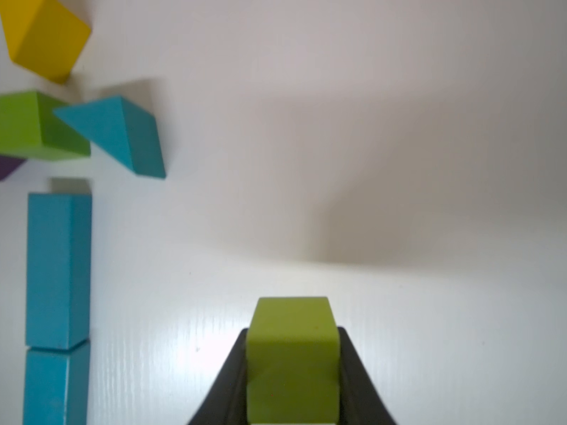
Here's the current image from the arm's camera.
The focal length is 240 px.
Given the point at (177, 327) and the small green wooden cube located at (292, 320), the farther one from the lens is the point at (177, 327).
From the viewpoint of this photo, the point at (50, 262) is 148 millimetres away.
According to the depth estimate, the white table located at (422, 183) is 150 millimetres from the camera.
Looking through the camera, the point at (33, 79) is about 161 millimetres away.
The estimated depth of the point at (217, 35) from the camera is 155 millimetres.
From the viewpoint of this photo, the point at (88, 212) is 156 millimetres away.
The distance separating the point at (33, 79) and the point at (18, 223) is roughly 91 millimetres.
